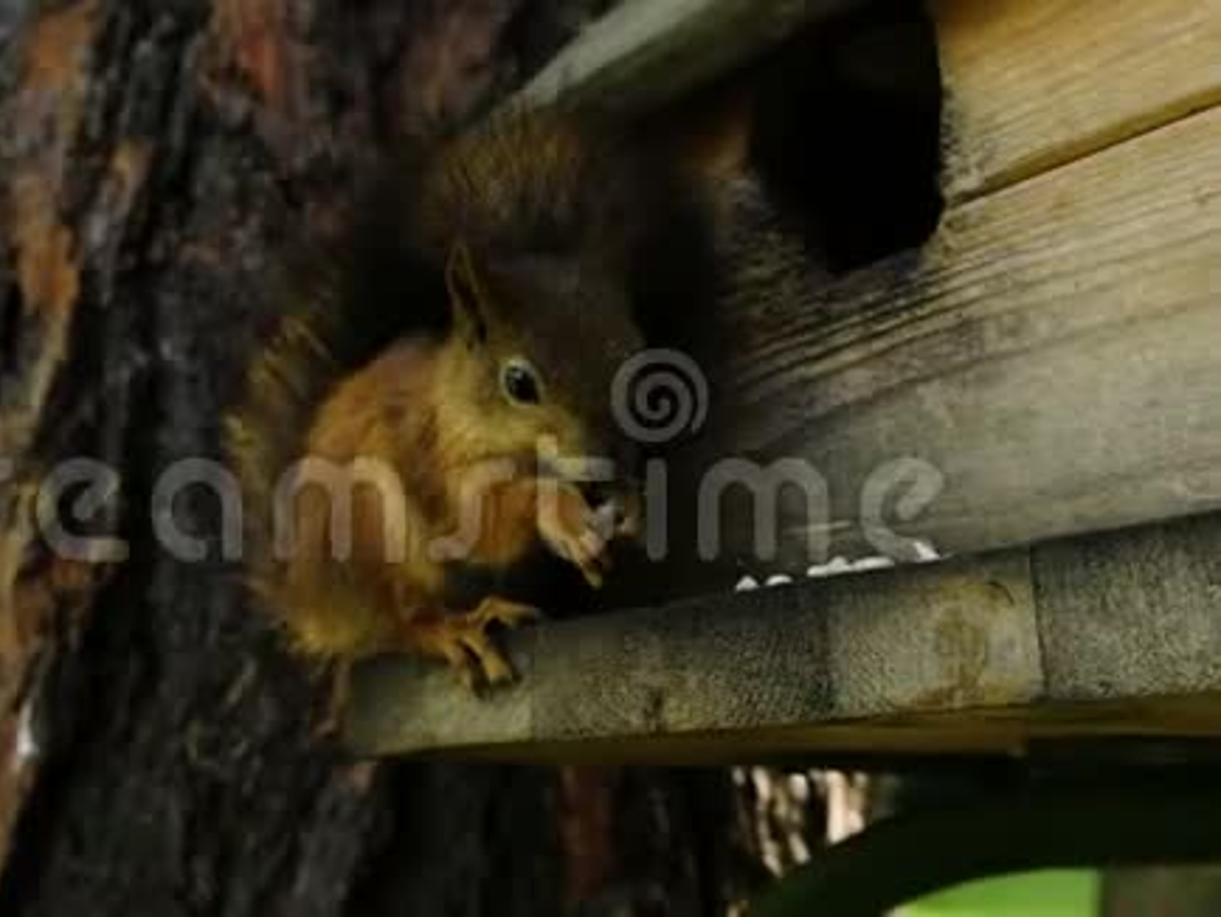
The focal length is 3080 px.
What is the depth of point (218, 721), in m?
1.015
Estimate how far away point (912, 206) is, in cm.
84.8
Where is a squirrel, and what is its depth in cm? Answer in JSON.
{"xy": [462, 392], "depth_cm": 80.3}
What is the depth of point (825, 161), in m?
0.825
